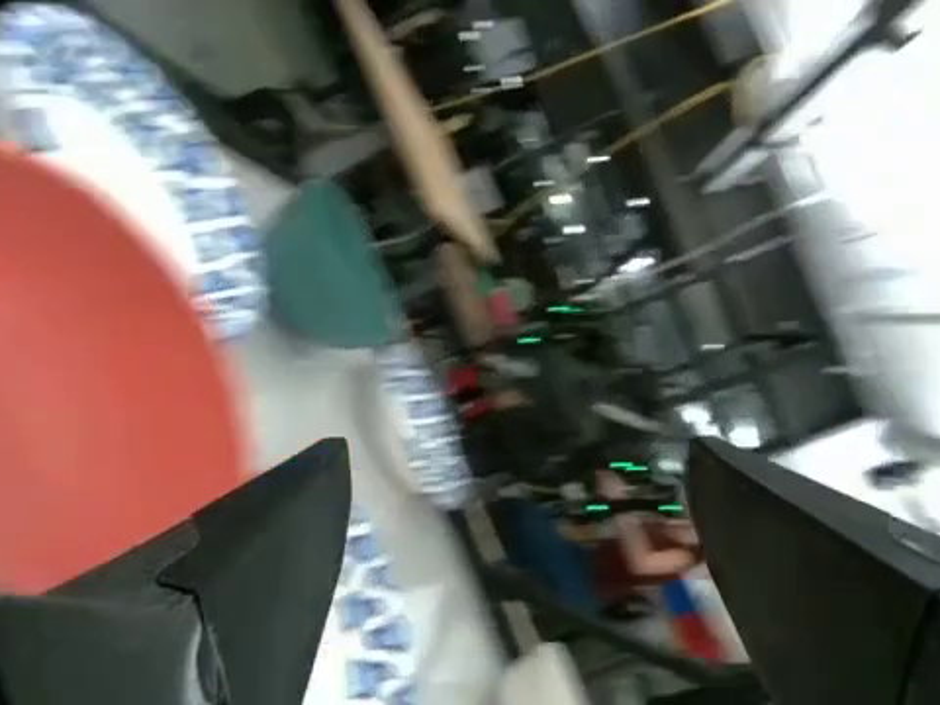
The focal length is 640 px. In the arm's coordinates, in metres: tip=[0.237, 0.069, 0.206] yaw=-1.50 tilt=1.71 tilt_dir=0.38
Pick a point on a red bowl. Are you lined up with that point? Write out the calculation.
Red bowl: at (6, 373)
Where the gripper would land if lowered straight down: left of the image
Offset right in the image ~ -0.087 m (as if seen from straight overhead; perspective puts the point's pixel right of the landing spot)
Offset up in the image ~ 0.119 m
Image right, in the arm's axes = (cos(yaw), sin(yaw)) = (cos(-1.50), sin(-1.50)) = (0.071, -0.997)
Image up, in the arm's axes = (-sin(yaw), cos(yaw)) = (0.997, 0.071)
Move = offset right * image right + offset up * image up = -0.087 * (0.071, -0.997) + 0.119 * (0.997, 0.071) = (0.112, 0.095) m
New position = tip + move = (0.237, 0.069) + (0.112, 0.095) = (0.349, 0.164) m
Distance to move = sqrt(0.112**2 + 0.095**2) = 0.147 m
Lined up (within 0.02 m)? 0.147 >= 0.02, so no
